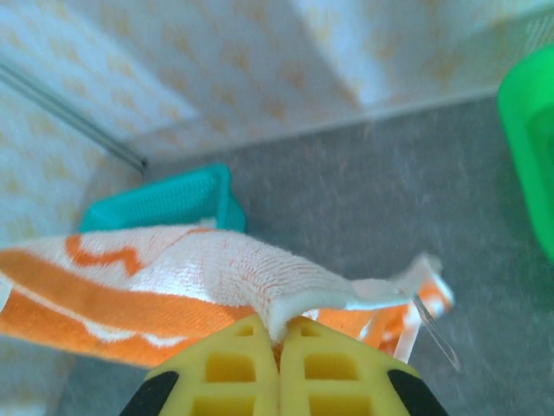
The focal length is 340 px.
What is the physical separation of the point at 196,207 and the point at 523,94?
490 mm

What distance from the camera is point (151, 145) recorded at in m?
0.813

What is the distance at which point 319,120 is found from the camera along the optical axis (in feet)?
2.025

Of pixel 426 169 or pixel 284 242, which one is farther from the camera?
pixel 284 242

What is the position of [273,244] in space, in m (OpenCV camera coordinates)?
(-0.010, 0.062, 0.532)

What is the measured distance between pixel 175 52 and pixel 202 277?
1.758ft

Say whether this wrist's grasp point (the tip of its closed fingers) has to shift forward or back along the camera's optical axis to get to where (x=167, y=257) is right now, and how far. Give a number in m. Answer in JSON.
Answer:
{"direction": "forward", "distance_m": 0.031}

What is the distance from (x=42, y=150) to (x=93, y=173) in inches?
4.50

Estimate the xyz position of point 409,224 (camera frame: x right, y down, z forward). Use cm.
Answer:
(16.8, 2.6, 44.2)

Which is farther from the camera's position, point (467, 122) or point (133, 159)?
point (133, 159)

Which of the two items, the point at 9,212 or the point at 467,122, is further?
the point at 9,212

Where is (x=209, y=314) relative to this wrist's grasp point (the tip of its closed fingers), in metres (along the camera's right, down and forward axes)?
(-0.024, 0.001, 0.018)

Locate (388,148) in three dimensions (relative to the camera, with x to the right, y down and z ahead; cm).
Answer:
(16.2, -8.5, 51.0)

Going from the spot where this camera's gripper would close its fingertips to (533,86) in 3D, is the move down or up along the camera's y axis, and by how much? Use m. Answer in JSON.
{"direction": "up", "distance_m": 0.165}

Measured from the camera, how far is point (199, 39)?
0.519m

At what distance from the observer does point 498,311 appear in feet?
1.158

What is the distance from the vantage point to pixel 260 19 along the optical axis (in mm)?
471

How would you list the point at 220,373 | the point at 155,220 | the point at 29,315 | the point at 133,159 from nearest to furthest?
the point at 220,373 < the point at 29,315 < the point at 155,220 < the point at 133,159

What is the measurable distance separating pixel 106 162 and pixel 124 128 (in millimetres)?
100

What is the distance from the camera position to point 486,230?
393 millimetres

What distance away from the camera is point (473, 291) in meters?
0.372

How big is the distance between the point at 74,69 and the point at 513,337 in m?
0.782

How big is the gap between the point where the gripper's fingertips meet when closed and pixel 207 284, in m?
0.031

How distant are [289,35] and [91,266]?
0.447 meters

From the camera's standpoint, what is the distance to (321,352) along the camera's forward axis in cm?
7.1

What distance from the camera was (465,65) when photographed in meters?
0.479

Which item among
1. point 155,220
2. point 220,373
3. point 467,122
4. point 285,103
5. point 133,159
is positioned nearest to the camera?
point 220,373
